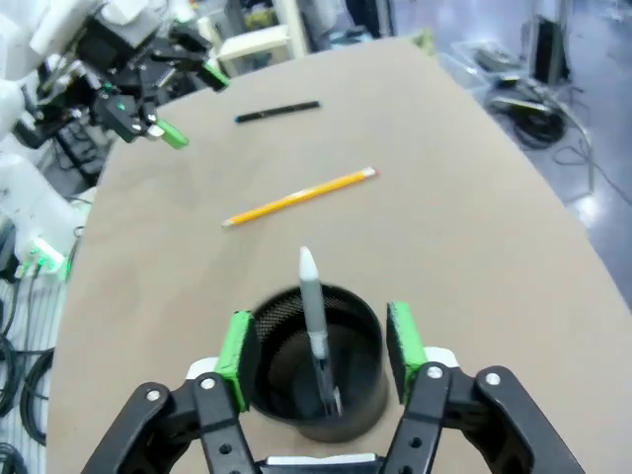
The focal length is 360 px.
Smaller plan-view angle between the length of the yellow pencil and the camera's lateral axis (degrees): 17 deg
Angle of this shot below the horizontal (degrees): 50 deg
